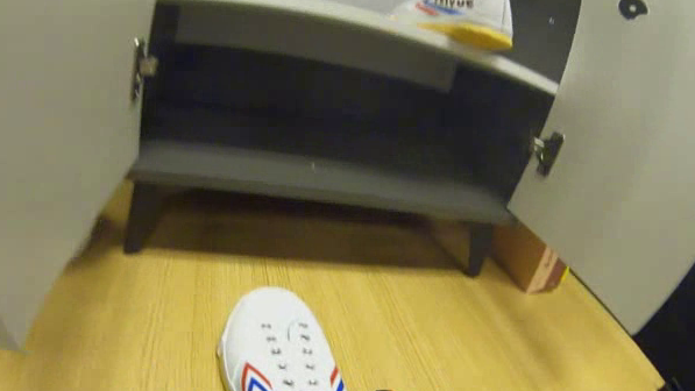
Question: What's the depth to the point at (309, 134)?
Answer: 21.5 inches

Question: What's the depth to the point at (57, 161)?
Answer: 6.3 inches

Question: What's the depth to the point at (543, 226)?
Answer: 16.0 inches

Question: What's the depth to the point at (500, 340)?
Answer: 16.1 inches

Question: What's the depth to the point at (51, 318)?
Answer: 10.3 inches

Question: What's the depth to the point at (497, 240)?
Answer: 23.0 inches

